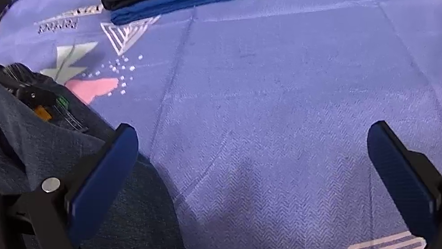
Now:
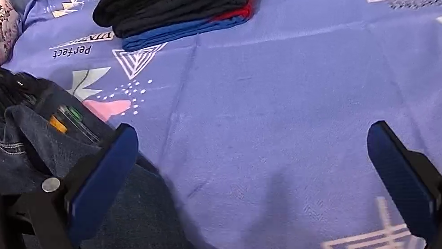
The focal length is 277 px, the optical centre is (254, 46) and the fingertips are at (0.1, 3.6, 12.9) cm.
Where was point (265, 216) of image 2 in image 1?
[275, 214]
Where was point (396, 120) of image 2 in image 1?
[419, 104]
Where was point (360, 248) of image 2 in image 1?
out of view
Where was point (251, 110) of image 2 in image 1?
[253, 91]
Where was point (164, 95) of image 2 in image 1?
[156, 73]
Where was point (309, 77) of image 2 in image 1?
[319, 55]
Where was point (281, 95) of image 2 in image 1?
[286, 74]
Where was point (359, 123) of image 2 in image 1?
[373, 108]
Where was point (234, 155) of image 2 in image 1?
[234, 143]
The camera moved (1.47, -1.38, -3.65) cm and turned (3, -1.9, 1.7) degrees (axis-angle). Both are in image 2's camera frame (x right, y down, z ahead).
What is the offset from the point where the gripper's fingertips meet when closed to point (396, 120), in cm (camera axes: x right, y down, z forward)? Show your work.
In image 1: (419, 104)
Lens distortion: too large to triangulate
Estimated depth ~ 23.3 cm
Right of the camera ~ 13.5 cm
Down from the camera ~ 7.1 cm
Offset = (right, down, depth) - fingertips = (13.5, 7.1, 23.3) - (0.1, 3.6, 12.9) = (13.4, 3.5, 10.4) cm
Is that point where the fingertips would close? no
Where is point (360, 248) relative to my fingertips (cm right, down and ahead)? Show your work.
In image 1: out of view, so can't triangulate
Estimated depth ~ 14.7 cm
Right of the camera ~ 7.5 cm
Down from the camera ~ 14.3 cm
Offset = (right, down, depth) - fingertips = (7.5, 14.3, 14.7) - (0.1, 3.6, 12.9) = (7.4, 10.7, 1.8) cm
Is that point where the fingertips would close? no
